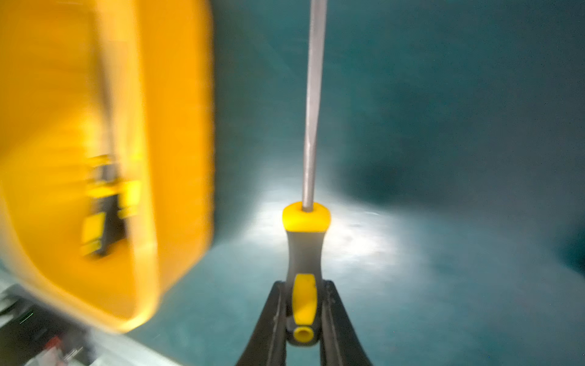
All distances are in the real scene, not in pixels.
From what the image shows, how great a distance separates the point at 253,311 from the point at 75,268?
14.7cm

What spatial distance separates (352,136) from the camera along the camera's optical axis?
13.8 centimetres

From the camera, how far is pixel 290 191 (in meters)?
0.158

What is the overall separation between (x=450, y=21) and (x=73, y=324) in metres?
0.512

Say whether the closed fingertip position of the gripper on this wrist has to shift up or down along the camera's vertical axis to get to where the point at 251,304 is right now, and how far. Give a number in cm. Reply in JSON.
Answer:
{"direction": "down", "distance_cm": 5.7}

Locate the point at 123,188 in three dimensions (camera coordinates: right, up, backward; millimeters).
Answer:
(-156, -6, -187)

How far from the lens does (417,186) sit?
131 mm

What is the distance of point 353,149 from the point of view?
0.139 metres

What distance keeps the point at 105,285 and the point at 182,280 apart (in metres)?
0.073

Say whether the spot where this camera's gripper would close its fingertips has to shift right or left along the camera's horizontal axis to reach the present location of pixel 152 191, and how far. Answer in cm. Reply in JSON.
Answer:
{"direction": "left", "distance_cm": 7.8}

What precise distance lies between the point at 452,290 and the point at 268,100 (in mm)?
174

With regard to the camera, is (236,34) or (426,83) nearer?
(426,83)

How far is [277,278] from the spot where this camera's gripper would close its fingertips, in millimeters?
87

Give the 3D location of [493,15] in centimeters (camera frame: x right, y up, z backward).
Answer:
(10.4, 8.1, -10.6)

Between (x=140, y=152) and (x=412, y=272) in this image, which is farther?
(x=412, y=272)

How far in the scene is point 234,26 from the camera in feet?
0.481

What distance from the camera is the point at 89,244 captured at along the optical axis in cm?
17.8

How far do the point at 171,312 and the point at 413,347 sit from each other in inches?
9.53

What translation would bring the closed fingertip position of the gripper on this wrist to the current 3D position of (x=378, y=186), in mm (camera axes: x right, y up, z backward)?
(57, 48, -43)

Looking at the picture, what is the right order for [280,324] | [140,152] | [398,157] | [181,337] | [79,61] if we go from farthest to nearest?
[181,337] → [79,61] → [398,157] → [140,152] → [280,324]

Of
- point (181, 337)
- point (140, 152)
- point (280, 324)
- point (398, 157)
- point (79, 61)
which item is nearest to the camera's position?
point (280, 324)

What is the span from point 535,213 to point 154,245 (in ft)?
0.712

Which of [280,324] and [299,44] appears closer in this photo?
[280,324]

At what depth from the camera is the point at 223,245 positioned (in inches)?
7.43

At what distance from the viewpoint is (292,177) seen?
155mm

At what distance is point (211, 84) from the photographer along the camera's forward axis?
0.160 m

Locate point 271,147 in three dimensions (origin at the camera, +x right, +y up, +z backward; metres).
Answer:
(-0.016, 0.024, -0.155)
